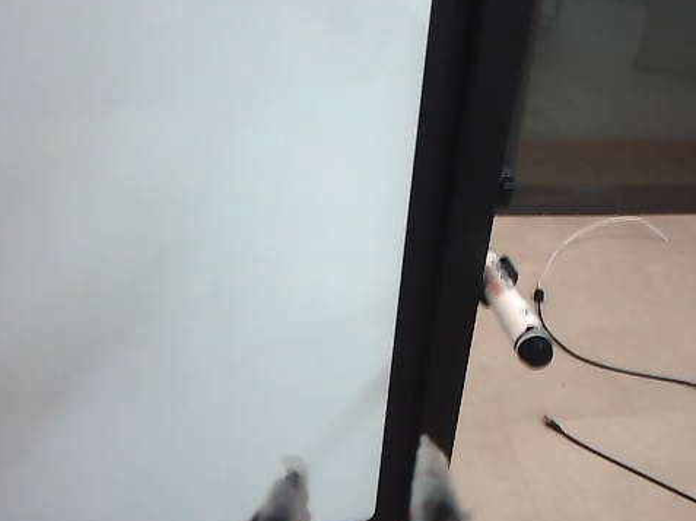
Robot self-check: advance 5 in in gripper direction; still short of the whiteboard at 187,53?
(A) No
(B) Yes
B
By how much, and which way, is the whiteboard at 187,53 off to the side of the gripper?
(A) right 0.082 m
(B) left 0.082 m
B
